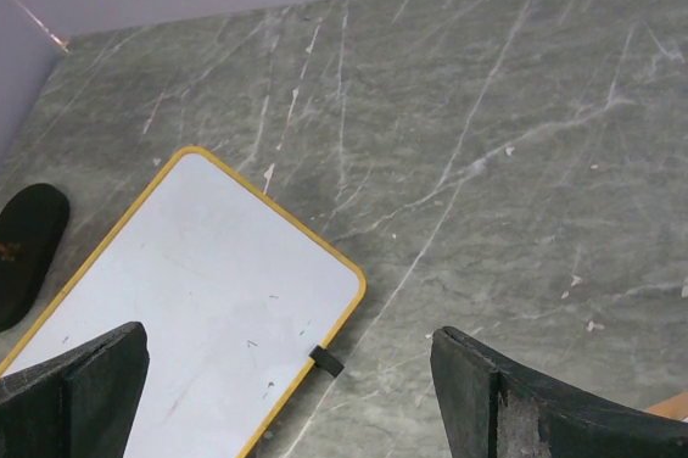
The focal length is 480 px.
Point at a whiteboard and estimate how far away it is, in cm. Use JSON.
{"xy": [234, 289], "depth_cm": 42.3}
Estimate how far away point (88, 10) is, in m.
0.79
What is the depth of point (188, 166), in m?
0.43
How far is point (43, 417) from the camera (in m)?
0.09
